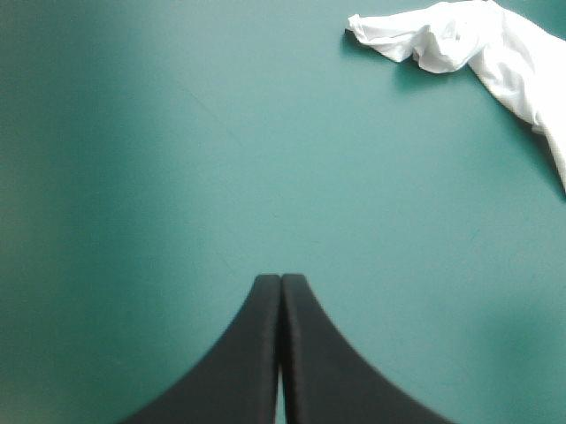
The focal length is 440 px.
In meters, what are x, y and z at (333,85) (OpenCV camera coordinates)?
(0.065, -0.125, 0.520)

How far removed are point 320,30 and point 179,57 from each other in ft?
0.597

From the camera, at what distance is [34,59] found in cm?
47.6

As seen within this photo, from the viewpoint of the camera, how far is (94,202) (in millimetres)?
410

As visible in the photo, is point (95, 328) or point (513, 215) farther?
point (513, 215)

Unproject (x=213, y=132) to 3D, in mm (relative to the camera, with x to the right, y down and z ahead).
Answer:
(-70, -62, 465)

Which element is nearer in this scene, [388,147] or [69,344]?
[69,344]

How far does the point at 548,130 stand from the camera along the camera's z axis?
504mm

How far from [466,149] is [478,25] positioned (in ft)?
0.581

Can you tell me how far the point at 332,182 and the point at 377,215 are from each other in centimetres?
5.7

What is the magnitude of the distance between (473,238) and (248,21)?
14.40 inches

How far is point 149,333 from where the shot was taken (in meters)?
0.364

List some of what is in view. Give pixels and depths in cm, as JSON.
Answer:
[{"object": "T-shirt", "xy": [478, 45], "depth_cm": 54.9}]

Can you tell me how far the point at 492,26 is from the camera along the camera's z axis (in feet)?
1.867

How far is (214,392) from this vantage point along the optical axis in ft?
0.216

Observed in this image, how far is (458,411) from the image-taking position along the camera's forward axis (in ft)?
1.215

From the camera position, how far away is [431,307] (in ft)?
1.342
